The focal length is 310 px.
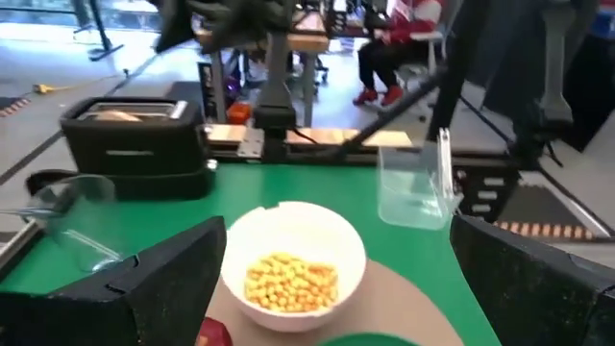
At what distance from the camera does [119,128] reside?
1.654 ft

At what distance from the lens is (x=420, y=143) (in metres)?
0.706

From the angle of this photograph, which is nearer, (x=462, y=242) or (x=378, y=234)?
(x=462, y=242)

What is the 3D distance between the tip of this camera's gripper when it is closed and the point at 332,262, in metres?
0.361

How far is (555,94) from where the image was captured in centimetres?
68.0

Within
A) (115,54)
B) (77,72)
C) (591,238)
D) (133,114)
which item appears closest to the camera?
(133,114)

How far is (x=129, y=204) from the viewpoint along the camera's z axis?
1.918 ft

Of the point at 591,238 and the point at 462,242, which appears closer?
the point at 462,242

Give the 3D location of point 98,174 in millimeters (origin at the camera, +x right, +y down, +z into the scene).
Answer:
(-380, -3, 553)

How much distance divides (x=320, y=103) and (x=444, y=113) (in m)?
2.601

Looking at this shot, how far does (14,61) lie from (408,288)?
486.5 centimetres

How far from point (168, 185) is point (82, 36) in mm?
4881

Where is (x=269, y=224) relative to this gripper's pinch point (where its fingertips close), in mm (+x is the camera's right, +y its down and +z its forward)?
(-71, 53, 352)

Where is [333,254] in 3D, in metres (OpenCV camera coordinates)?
(0.034, 0.114, 0.455)

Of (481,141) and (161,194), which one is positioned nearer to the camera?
(161,194)

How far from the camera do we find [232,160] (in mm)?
716

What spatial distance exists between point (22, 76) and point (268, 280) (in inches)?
167.48

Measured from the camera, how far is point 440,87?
64.5 cm

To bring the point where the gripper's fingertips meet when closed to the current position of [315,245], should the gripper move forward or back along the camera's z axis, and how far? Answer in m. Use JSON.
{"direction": "forward", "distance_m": 0.360}

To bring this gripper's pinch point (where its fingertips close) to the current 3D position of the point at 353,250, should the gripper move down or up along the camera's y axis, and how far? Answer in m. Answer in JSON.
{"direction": "down", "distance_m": 0.081}

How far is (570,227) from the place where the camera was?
6.305 feet

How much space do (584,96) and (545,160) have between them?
705mm

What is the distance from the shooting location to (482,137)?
2872mm

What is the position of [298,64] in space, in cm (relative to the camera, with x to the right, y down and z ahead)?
(-13.2, -120.1, 335.7)

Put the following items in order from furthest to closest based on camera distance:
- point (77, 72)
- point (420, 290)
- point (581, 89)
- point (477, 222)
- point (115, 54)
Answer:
point (115, 54)
point (77, 72)
point (581, 89)
point (420, 290)
point (477, 222)

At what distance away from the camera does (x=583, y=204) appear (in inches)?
83.27

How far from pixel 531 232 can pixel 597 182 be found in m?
1.019
